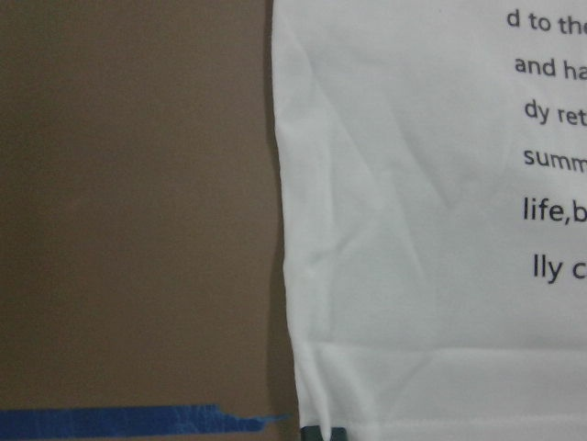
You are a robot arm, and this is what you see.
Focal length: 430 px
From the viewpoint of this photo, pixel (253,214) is 17 cm away.
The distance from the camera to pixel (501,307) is 17 cm.
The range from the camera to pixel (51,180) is 16 cm.
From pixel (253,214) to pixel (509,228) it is 10 cm.
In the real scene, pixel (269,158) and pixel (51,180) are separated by 8 cm, point to point.
